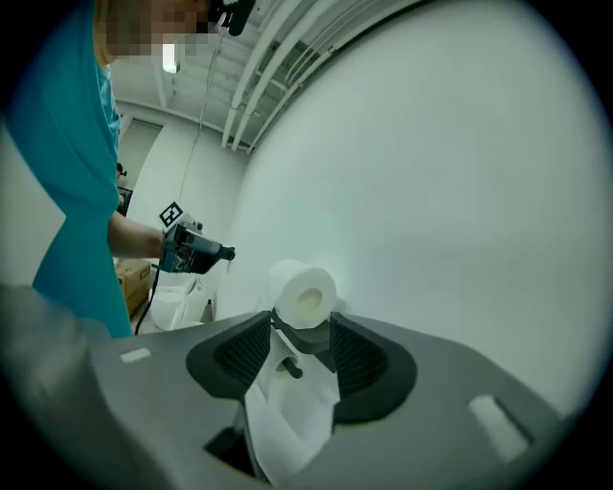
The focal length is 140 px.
Prompt: distance camera the point at <378, 193>
Response: 22.9 cm

Prompt: distance camera the point at <377, 269>
Response: 20.3 cm

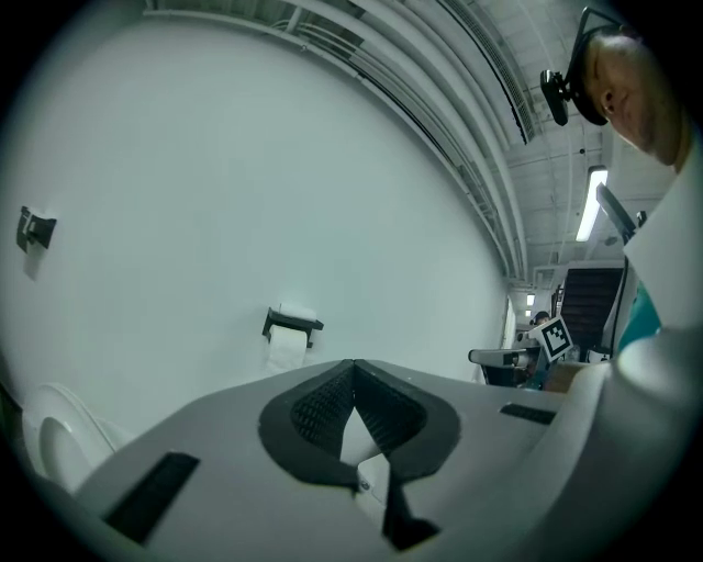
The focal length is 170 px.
Prompt: distance camera the point at <431, 318>
Response: 106.7 cm

Prompt: distance camera the point at <270, 192>
Response: 50.4 cm

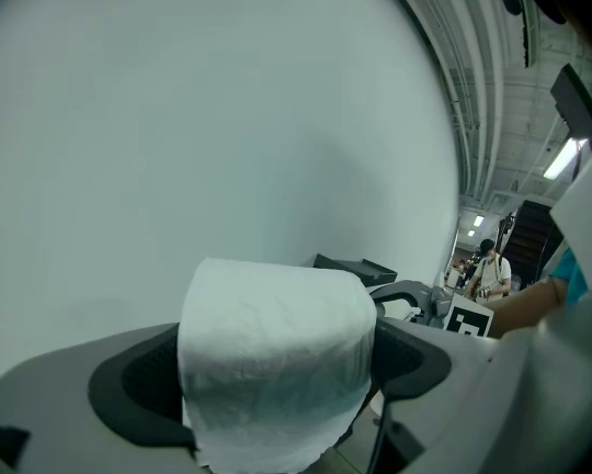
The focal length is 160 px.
Prompt: distance camera the point at <236, 269>
Response: 8.0 cm

Prompt: distance camera the point at <201, 236>
Response: 16.9 cm

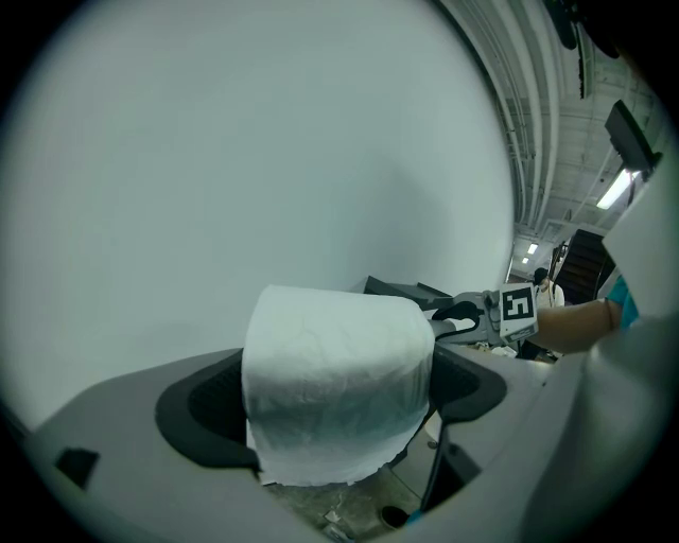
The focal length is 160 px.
Prompt: distance camera the point at <403, 356>
Response: 8.0 cm

Prompt: distance camera the point at <214, 314>
Response: 15.7 cm

